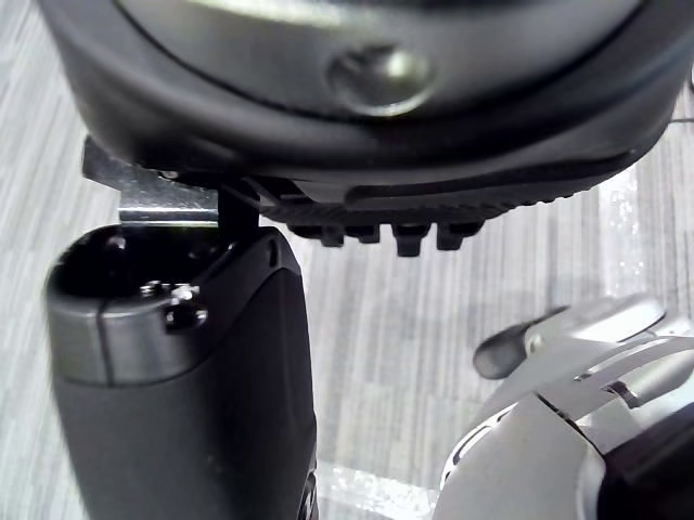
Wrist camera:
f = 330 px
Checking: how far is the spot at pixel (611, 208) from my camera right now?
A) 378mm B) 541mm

B)

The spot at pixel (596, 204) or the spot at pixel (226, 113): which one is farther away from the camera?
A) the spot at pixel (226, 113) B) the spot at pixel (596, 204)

B)

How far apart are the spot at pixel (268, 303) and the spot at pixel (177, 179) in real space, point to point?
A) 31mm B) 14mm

A)

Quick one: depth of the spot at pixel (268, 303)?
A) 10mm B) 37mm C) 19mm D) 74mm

D)

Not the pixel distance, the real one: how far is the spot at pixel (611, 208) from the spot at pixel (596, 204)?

23mm.

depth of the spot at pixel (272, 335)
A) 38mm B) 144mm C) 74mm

C)

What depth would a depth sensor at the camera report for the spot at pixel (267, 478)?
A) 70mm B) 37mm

A)

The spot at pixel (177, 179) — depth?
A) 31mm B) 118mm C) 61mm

C)

